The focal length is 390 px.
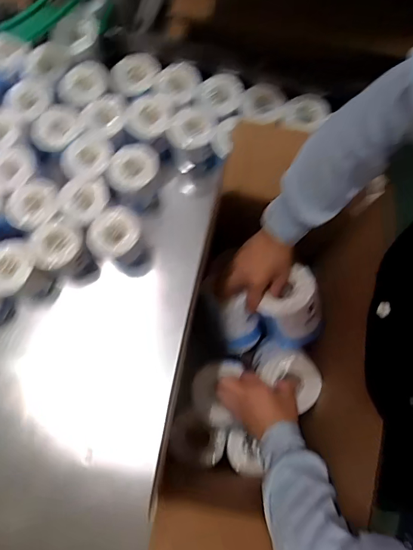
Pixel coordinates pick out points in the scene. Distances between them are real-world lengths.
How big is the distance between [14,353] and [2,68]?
0.650 meters

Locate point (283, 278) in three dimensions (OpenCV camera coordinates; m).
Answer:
(0.115, 0.006, 0.589)

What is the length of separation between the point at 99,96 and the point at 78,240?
340mm

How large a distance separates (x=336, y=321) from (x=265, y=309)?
0.333ft

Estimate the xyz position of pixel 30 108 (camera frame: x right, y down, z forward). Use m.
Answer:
(-0.379, -0.360, 0.852)

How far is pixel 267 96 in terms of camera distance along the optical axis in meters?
0.857

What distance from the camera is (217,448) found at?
2.189ft

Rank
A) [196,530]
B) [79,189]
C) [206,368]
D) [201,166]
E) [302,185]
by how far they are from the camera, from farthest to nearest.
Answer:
[201,166] → [79,189] → [206,368] → [302,185] → [196,530]

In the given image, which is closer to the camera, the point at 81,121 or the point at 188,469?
the point at 188,469

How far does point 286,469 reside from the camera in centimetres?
45.3

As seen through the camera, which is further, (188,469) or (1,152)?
(1,152)

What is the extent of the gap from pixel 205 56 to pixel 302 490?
2.769 ft

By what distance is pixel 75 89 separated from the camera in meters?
0.870

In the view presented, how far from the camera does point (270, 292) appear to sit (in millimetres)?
596

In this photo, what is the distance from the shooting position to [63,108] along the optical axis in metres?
0.858

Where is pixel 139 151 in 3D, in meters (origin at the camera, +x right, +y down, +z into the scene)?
(-0.142, -0.260, 0.834)

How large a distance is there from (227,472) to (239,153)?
1.664ft

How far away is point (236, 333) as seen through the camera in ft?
2.110

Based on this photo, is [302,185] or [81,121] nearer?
[302,185]

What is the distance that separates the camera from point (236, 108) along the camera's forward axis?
0.857 meters

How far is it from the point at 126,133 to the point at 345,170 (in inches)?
21.74

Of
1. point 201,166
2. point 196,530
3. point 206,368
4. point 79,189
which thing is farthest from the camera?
point 201,166

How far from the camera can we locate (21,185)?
0.807 meters
